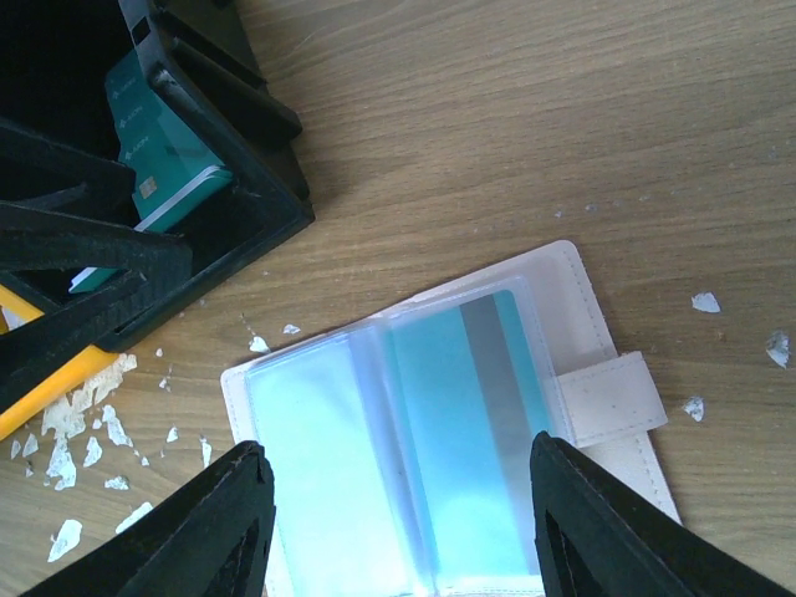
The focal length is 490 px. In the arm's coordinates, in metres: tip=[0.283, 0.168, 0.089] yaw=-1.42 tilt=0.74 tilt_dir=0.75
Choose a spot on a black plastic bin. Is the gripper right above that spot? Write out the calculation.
Black plastic bin: pixel (62, 46)
Spot straight below the gripper: (498, 428)
Gap right in the picture ≈ -0.220 m
Gap up in the picture ≈ 0.187 m
Picture right, in the arm's axes = (cos(yaw), sin(yaw)) = (cos(-1.42), sin(-1.42)) = (0.150, -0.989)
Picture up, in the arm's axes = (-sin(yaw), cos(yaw)) = (0.989, 0.150)
Move = gap right × picture right + gap up × picture up = -0.220 × (0.150, -0.989) + 0.187 × (0.989, 0.150) = (0.152, 0.246) m
New position = tip + move = (0.283, 0.168) + (0.152, 0.246) = (0.435, 0.414) m
Distance to move = √(0.152² + 0.246²) = 0.289 m
Lined up (within 0.02 m)? 0.289 ≥ 0.02, so no
